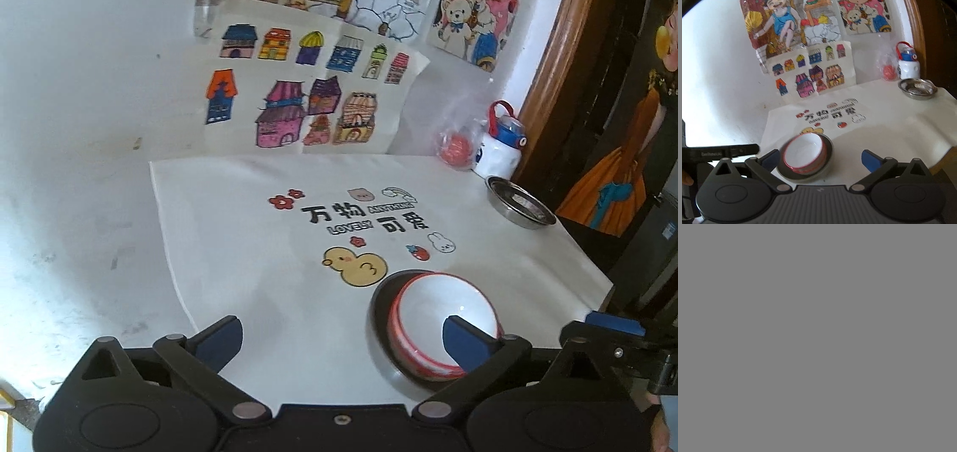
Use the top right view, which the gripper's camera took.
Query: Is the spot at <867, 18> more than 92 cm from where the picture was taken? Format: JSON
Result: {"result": false}
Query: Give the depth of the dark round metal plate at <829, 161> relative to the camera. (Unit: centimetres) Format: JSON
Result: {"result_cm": 22.1}
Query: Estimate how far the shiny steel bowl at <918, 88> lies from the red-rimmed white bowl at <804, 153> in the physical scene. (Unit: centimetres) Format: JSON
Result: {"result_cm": 47.9}
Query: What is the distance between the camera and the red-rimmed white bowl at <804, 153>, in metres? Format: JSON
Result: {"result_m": 0.251}
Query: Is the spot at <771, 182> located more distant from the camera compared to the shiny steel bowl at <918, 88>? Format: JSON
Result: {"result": false}
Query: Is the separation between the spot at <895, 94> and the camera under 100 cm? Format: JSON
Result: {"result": true}
